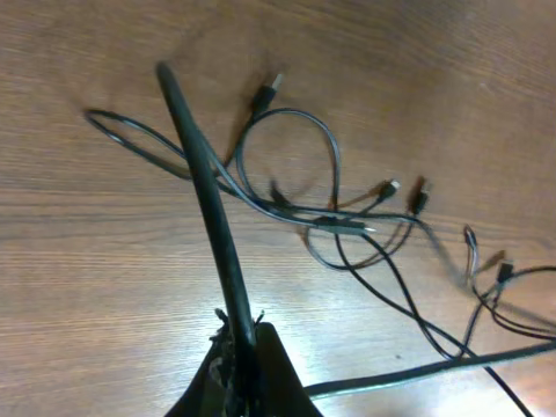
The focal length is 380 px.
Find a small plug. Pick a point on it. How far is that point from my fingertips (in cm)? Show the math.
Where the fingertips would meet: pixel (251, 342), depth ~ 9.5 cm
Small plug: pixel (268, 90), depth ~ 27.1 cm
Ahead = object depth - fingertip depth = 27.1 - 9.5 = 17.6 cm
Right of the fingertips ~ 1.1 cm
Down from the fingertips ~ -11.9 cm
Distance = sqrt(ahead**2 + right**2 + down**2) = sqrt(17.6**2 + 1.1**2 + (-11.9)**2) = 21.3 cm
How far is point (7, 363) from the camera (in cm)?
24.2
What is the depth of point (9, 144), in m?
0.213
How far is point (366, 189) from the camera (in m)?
0.341
